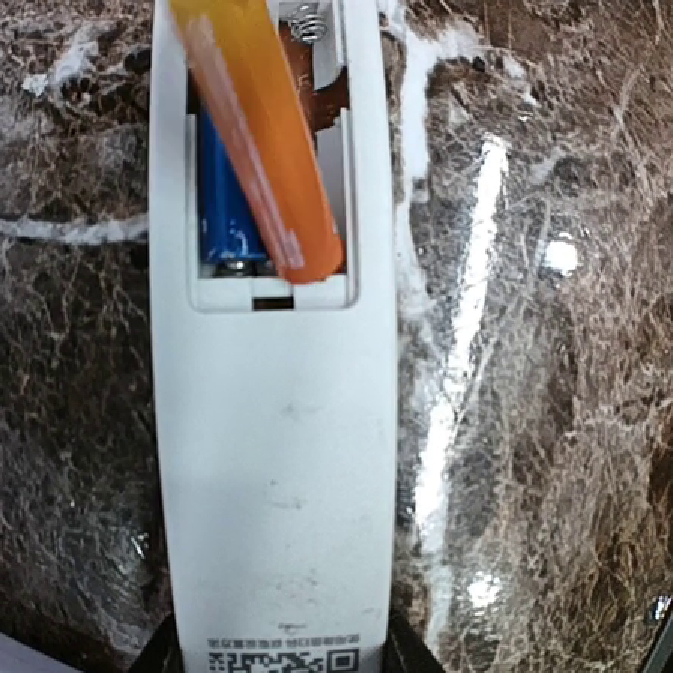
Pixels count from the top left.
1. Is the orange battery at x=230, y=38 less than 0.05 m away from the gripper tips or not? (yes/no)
No
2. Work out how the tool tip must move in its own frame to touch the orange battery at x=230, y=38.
0.008 m left, 0.102 m up, 0.010 m forward
